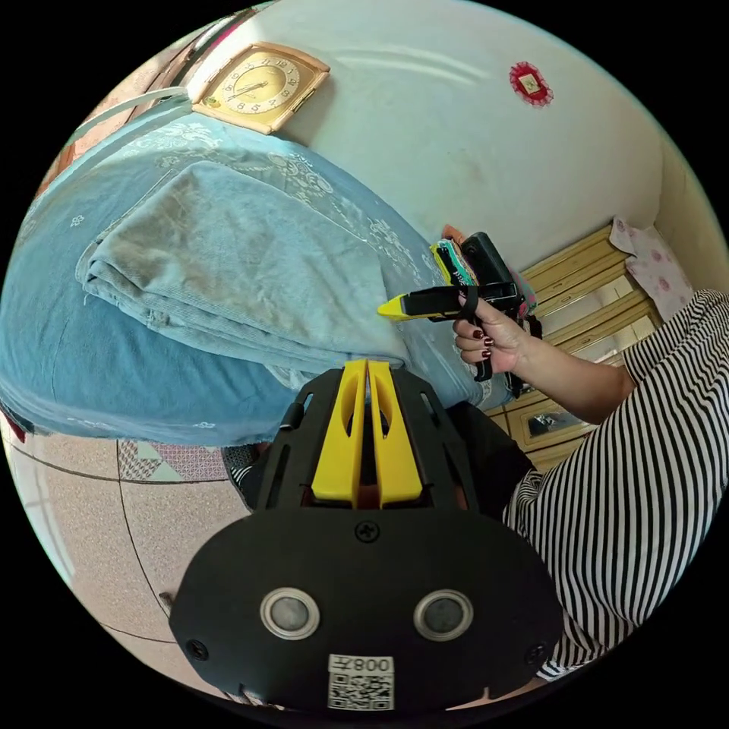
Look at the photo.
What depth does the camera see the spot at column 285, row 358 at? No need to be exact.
0.26 meters
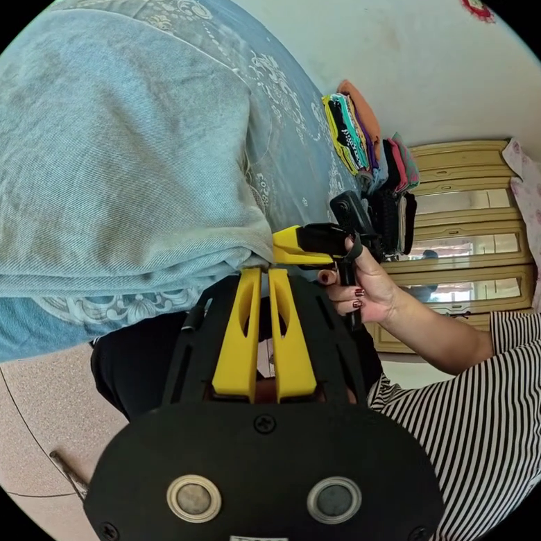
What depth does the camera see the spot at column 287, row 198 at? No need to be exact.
0.38 meters
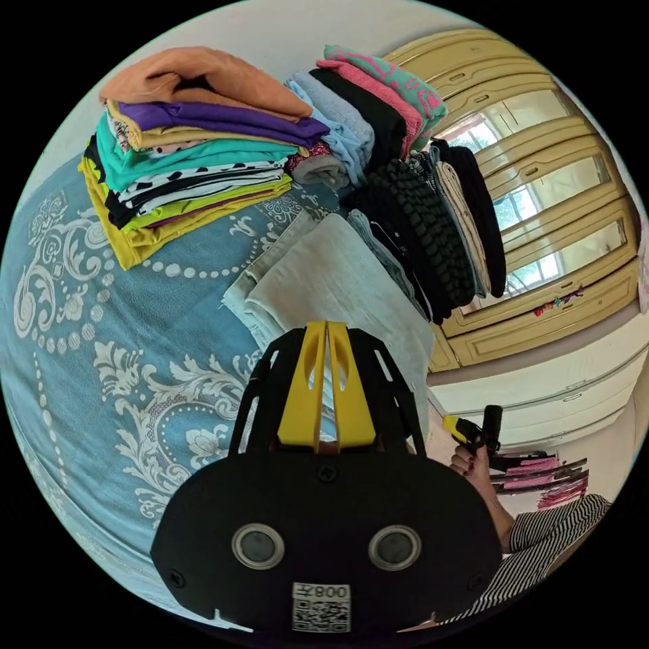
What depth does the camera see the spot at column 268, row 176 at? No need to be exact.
0.30 meters
